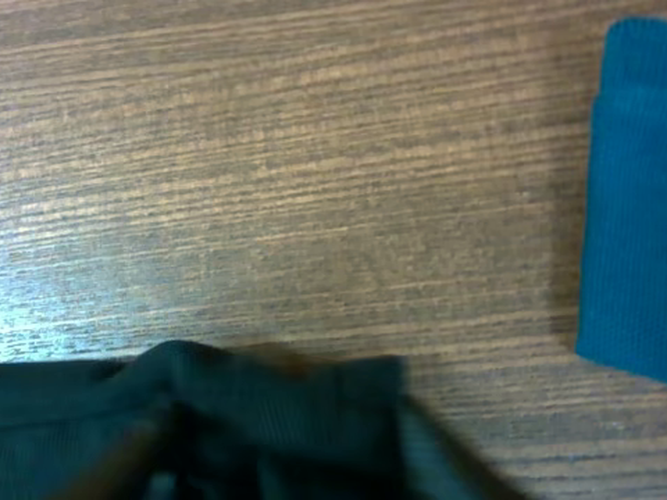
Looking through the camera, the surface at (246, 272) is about 11.2 cm away.
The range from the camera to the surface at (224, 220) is 11.6 cm.
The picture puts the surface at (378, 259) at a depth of 11.1 cm.
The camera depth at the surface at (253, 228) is 11.5 cm.
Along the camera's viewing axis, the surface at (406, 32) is 12.7 cm out.
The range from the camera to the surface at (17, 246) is 11.7 cm.
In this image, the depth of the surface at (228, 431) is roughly 9.9 cm.
